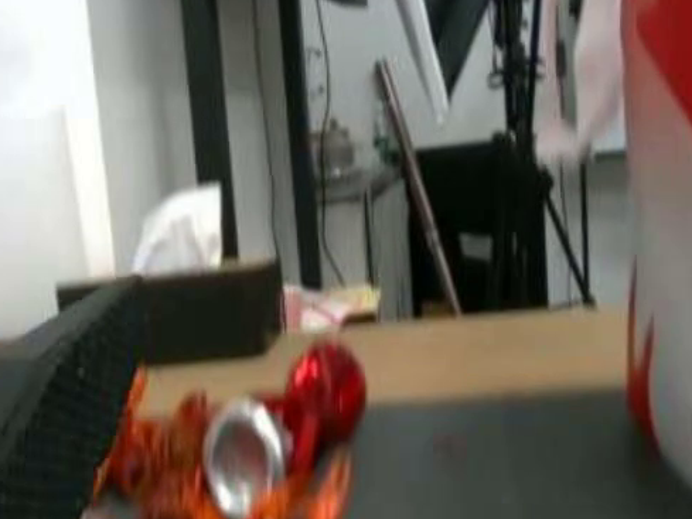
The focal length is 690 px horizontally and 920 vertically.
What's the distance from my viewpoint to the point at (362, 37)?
271.9 centimeters
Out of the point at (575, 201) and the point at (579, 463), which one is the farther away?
the point at (575, 201)
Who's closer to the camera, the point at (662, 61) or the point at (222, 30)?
the point at (662, 61)
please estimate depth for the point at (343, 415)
49.4 centimeters
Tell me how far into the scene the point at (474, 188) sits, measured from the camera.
272.1 centimeters
